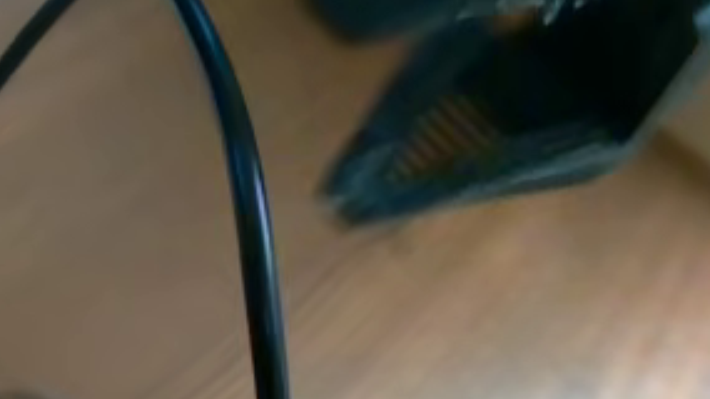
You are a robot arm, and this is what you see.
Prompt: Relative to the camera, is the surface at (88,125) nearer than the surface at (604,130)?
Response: no

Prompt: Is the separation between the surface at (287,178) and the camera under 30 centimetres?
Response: no

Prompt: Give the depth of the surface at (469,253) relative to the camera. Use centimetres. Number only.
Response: 74.1

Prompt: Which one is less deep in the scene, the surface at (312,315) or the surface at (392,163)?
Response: surface at (392,163)

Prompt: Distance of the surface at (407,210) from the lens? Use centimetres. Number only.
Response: 21.2

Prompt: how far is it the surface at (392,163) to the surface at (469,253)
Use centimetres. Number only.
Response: 53.5

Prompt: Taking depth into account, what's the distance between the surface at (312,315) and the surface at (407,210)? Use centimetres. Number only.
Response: 43.4

